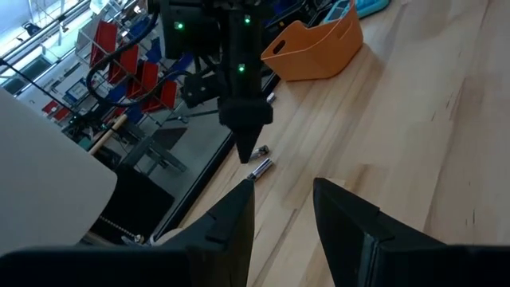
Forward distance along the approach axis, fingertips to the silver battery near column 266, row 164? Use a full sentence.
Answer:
Along where the gripper points, the separation between its tips and the silver battery near column 266, row 164 is 28.9 centimetres.
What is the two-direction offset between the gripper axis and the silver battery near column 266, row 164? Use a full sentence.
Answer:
The in-plane displacement from the gripper axis to the silver battery near column 266, row 164 amounts to 0.5 centimetres to the right and 11.7 centimetres down.
